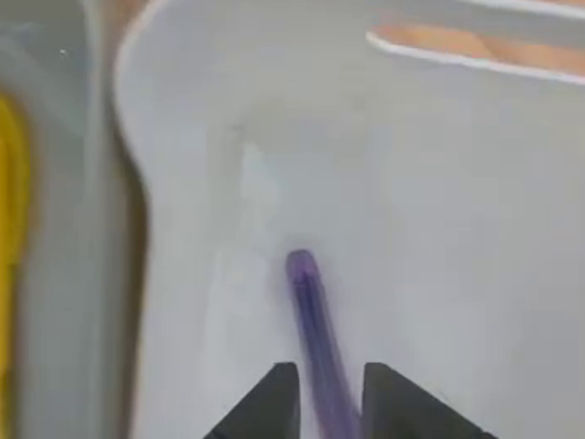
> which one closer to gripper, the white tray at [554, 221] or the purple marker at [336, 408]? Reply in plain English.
Closest is the purple marker.
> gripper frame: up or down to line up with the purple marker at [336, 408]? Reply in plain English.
Move down.
